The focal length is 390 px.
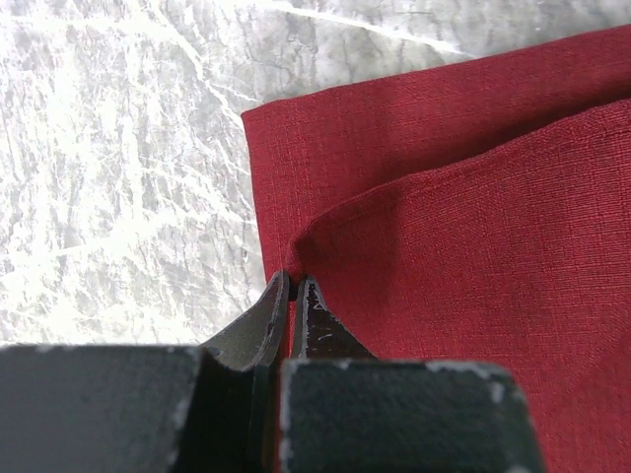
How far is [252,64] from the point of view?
0.639 feet

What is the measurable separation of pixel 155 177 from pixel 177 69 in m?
0.06

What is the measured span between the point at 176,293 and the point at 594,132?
0.21 m

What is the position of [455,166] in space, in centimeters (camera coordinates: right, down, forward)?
(5.5, -2.9, 15.1)

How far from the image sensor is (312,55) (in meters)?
0.18

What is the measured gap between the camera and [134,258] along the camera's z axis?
0.770 feet

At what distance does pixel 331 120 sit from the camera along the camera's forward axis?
17.0 cm

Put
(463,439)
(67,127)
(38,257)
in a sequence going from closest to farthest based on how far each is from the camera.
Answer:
1. (463,439)
2. (67,127)
3. (38,257)

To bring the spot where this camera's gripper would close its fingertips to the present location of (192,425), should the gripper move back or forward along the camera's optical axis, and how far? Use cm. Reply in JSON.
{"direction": "back", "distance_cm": 11.3}

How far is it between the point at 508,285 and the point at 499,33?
103 millimetres

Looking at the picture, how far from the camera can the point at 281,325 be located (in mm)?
95

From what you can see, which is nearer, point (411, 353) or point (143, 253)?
point (411, 353)

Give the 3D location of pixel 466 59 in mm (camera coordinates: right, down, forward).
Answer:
(65, -76, 162)

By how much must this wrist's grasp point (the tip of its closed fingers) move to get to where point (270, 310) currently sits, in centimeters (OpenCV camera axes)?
(-0.6, 0.2, -4.5)

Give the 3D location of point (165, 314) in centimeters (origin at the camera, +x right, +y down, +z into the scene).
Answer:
(-9.0, 4.6, 23.1)

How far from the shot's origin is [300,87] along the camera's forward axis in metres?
0.19

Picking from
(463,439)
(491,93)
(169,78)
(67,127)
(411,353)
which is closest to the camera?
(463,439)

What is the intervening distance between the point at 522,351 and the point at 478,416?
0.15 meters

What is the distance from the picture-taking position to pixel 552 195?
143 mm

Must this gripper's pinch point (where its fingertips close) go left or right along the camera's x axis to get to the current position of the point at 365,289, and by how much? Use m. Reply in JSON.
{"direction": "right", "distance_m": 0.029}

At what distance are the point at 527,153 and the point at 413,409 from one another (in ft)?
0.46

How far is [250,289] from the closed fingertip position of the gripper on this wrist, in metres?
0.07

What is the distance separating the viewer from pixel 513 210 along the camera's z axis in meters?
0.15

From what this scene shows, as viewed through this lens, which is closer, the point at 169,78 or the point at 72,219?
the point at 169,78

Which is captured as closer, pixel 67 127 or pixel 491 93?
pixel 491 93

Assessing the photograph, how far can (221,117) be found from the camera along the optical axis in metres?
0.20

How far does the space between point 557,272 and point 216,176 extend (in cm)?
16.6
